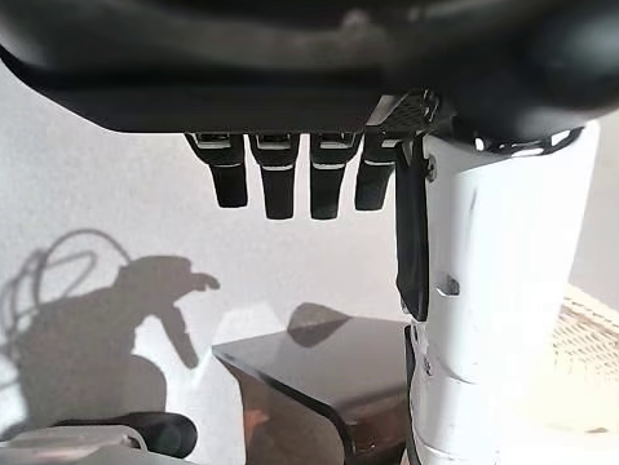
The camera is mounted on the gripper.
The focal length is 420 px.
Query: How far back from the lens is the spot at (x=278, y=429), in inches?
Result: 23.9 inches.
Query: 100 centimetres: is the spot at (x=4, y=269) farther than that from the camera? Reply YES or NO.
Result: NO.
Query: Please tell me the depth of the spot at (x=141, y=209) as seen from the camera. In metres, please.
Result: 0.592 metres.
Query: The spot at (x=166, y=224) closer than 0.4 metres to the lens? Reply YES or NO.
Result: NO.
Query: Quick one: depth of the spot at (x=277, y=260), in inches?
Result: 26.0 inches.
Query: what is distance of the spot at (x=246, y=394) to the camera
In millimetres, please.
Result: 600 millimetres.
